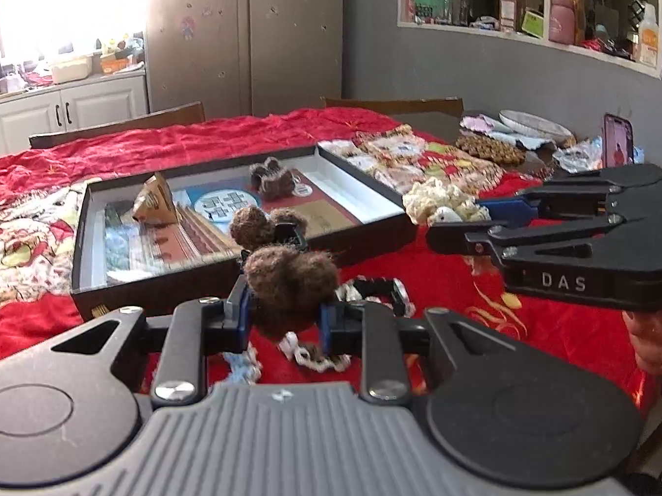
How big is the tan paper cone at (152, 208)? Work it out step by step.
Actual size: about 5.1 cm
Opposite edges: (144, 181), (158, 226)
Apparent size = sqrt((158 - 144)^2 + (226 - 181)^2) = 47 px
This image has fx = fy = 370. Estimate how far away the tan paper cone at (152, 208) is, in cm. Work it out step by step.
Distance from the camera = focal length * actual size / apparent size = 370 * 5.1 / 47 = 40.1 cm
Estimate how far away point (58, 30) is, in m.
1.779
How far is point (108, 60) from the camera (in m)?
1.731
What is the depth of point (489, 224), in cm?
16.8
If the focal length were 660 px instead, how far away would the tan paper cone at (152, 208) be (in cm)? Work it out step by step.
Distance from the camera = focal length * actual size / apparent size = 660 * 5.1 / 47 = 71.6 cm
